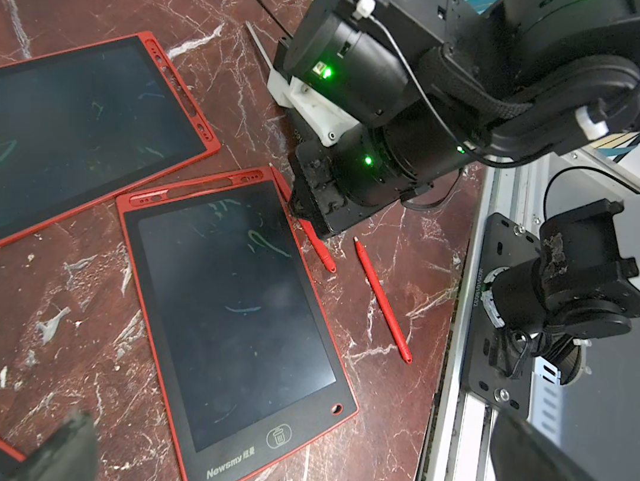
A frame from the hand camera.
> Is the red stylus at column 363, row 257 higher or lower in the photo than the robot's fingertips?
higher
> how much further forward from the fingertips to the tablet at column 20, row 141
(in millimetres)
approximately 249 millimetres
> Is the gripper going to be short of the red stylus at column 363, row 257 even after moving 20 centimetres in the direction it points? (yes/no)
yes
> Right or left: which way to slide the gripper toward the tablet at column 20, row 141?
left
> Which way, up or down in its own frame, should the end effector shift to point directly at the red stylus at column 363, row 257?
down
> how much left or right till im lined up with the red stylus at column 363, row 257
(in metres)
right: 0.070 metres
